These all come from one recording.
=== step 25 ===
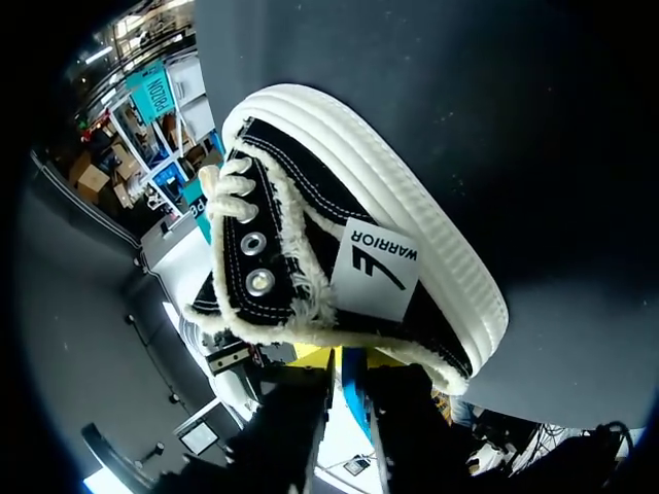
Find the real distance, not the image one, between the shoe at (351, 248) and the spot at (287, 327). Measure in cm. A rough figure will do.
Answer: 4 centimetres
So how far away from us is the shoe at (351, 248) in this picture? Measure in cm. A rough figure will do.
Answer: 9 centimetres
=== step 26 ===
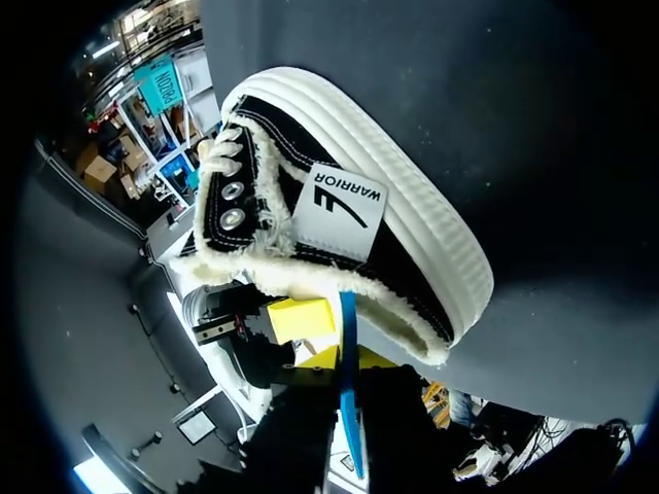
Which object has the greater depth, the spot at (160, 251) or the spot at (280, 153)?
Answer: the spot at (160, 251)
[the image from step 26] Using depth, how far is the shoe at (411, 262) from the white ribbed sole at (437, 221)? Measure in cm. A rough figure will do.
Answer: 2 centimetres
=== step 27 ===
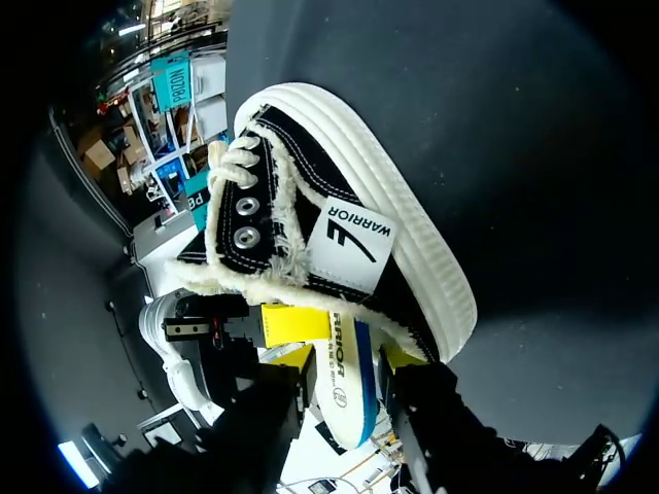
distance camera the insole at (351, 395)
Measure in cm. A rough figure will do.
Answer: 10 centimetres
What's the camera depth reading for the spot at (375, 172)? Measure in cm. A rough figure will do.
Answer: 10 centimetres
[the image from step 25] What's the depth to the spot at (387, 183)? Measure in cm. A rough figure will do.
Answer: 9 centimetres
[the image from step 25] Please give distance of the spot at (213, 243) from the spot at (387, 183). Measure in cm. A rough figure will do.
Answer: 9 centimetres
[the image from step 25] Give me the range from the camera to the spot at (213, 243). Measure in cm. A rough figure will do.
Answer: 9 centimetres
